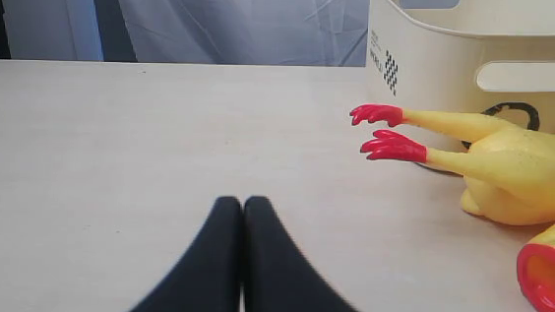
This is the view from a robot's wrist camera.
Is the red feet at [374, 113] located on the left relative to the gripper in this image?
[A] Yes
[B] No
B
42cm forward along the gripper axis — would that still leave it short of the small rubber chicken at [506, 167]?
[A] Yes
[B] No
B
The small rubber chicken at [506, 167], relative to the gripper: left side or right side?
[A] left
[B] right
B
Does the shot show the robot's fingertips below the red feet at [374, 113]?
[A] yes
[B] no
A
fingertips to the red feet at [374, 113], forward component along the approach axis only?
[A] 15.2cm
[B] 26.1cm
B
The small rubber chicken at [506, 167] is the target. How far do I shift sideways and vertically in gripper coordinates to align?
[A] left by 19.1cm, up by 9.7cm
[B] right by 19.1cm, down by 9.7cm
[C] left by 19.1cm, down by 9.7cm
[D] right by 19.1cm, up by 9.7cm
B
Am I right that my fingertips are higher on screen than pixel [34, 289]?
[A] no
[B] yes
B
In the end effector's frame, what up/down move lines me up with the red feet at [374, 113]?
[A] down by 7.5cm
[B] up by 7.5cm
A
